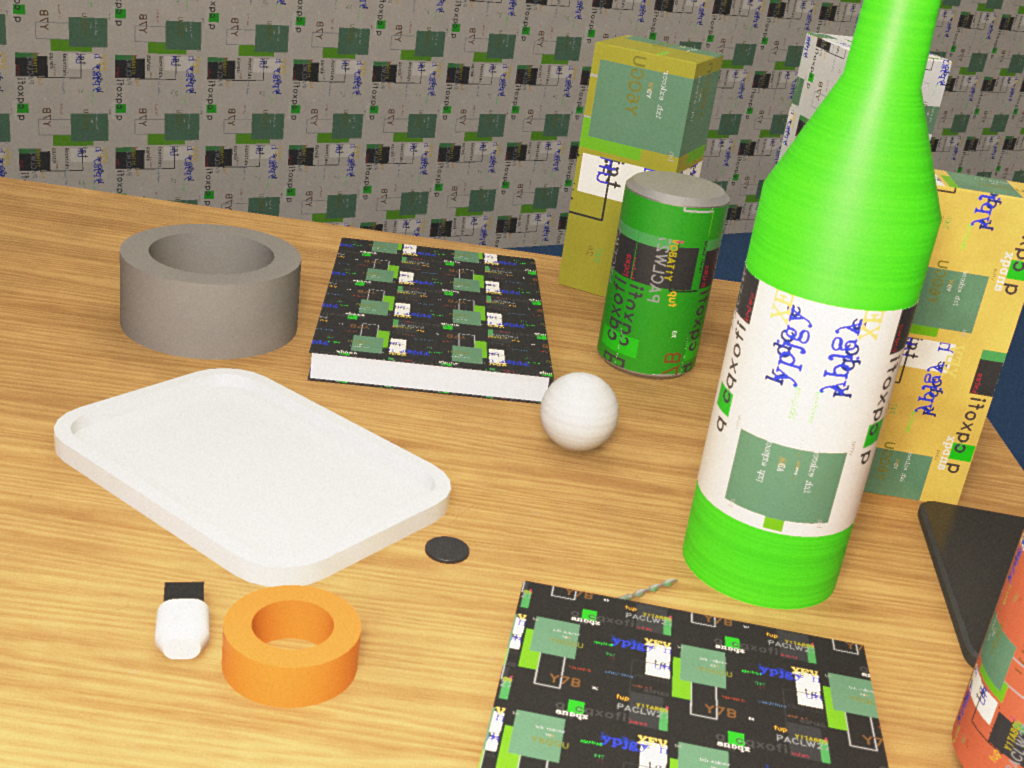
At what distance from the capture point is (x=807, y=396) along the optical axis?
521 millimetres

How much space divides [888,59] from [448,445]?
308 mm

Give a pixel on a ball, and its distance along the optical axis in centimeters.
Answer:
(579, 411), 65.7 centimeters

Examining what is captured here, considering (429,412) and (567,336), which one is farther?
(567,336)

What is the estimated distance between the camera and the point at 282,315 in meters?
0.748

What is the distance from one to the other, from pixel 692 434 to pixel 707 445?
15.1 centimetres

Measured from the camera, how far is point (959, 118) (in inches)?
190.47

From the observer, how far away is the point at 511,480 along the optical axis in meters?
0.643

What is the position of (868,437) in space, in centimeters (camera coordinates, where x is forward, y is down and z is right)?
(53.8, 2.4, 15.8)

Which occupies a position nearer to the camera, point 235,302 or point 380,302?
point 235,302

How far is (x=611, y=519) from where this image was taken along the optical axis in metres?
0.620

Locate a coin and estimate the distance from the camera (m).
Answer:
(447,550), 0.570 m

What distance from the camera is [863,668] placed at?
511 millimetres

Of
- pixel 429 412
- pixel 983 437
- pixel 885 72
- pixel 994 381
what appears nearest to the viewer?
pixel 885 72

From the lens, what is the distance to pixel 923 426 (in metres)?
0.663

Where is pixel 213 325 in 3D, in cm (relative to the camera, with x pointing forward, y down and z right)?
(72.0, -3.5, -17.6)

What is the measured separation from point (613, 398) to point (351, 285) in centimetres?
23.3

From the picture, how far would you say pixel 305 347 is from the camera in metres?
0.762

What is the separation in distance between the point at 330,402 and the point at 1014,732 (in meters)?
0.400
